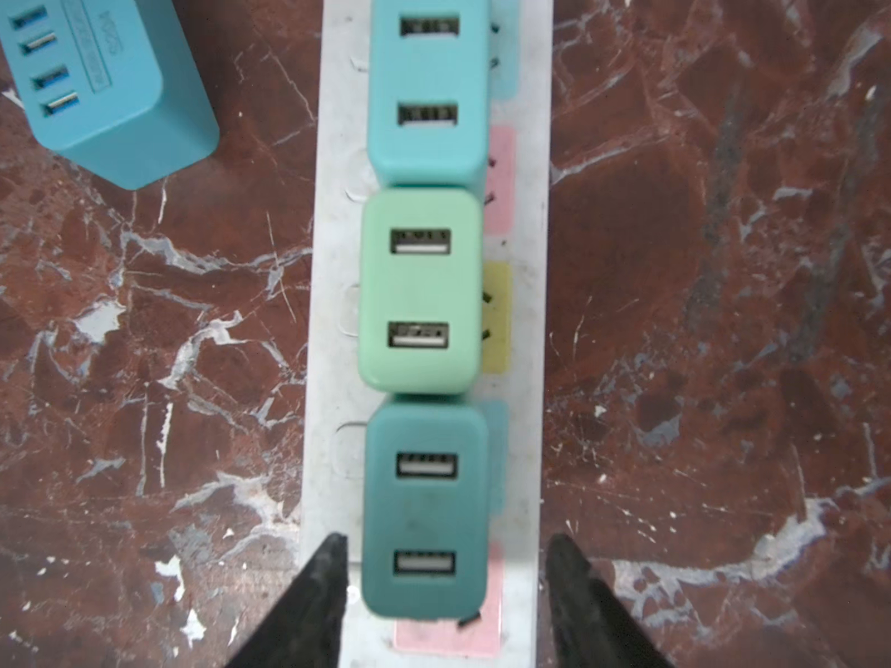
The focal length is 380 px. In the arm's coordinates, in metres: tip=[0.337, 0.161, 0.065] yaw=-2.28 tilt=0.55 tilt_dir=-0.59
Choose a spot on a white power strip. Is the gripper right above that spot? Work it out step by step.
White power strip: at (387, 643)
Going straight down, the gripper lands at: (437, 551)
Gap right in the image ≈ -0.018 m
Gap up in the image ≈ -0.039 m
Image right, in the arm's axes = (cos(yaw), sin(yaw)) = (cos(-2.28), sin(-2.28)) = (-0.651, -0.759)
Image up, in the arm's axes = (-sin(yaw), cos(yaw)) = (0.759, -0.651)
Move = gap right * image right + gap up * image up = -0.018 * (-0.651, -0.759) + (-0.039) * (0.759, -0.651) = (-0.018, 0.039) m
Target = tip + move = (0.337, 0.161) + (-0.018, 0.039) = (0.319, 0.200) m
Distance to move = sqrt((-0.018)^2 + 0.039^2) = 0.043 m
Lined up (within 0.02 m)? 0.043 >= 0.02, so no
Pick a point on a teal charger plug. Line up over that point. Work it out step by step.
Teal charger plug: at (112, 93)
Going straight down, the gripper lands at: (437, 551)
Gap right in the image ≈ -0.113 m
Gap up in the image ≈ 0.131 m
Image right, in the arm's axes = (cos(yaw), sin(yaw)) = (cos(-2.28), sin(-2.28)) = (-0.651, -0.759)
Image up, in the arm's axes = (-sin(yaw), cos(yaw)) = (0.759, -0.651)
Move = gap right * image right + gap up * image up = -0.113 * (-0.651, -0.759) + 0.131 * (0.759, -0.651) = (0.173, 0.000) m
Target = tip + move = (0.337, 0.161) + (0.173, 0.000) = (0.510, 0.161) m
Distance to move = sqrt(0.173^2 + 0.000^2) = 0.173 m
Lined up before moving (within 0.02 m)? 0.173 >= 0.02, so no
